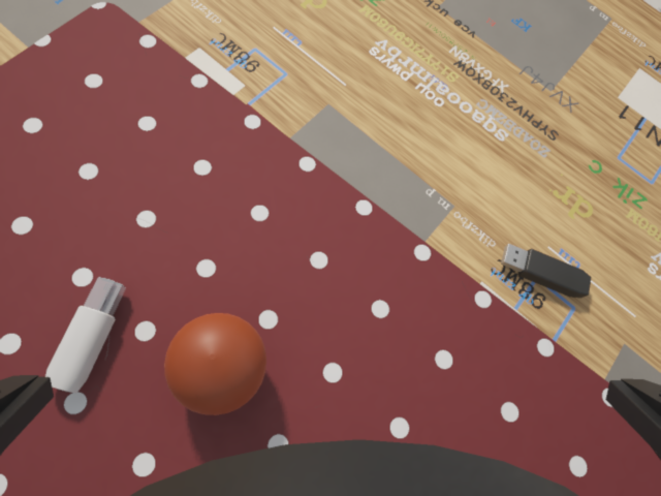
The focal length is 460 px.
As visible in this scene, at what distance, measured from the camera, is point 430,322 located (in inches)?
9.47

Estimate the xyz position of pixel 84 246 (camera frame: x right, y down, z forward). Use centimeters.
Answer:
(-12.3, -0.1, 22.7)

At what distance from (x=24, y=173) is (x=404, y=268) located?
0.21 meters

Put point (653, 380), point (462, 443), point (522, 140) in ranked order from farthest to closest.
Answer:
point (522, 140) > point (653, 380) > point (462, 443)

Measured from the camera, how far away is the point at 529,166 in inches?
11.28

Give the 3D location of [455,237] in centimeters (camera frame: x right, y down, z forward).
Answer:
(7.2, -0.6, 26.2)

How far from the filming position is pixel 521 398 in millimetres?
234

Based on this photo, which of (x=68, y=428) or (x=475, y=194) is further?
(x=475, y=194)

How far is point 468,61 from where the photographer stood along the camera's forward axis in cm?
30.9

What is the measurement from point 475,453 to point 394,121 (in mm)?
191

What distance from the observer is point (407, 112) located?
0.29m

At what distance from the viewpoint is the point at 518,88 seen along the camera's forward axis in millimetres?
308

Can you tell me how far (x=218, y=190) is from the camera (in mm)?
248

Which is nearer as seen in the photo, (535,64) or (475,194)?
(475,194)

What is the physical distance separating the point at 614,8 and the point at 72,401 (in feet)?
1.45

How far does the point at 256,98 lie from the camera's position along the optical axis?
0.899 feet

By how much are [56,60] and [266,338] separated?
20.1 centimetres
